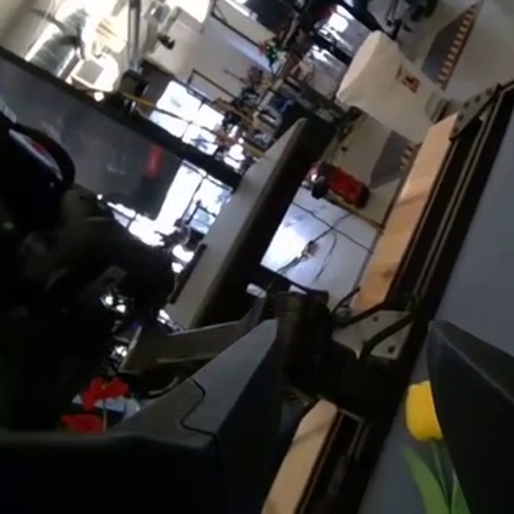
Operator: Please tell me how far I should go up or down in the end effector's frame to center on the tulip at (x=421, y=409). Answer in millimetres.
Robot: The gripper should go 180 mm down.
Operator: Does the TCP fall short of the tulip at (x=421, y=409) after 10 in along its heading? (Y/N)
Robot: N
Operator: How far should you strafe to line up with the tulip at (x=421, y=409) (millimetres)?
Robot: 72 mm right or so.
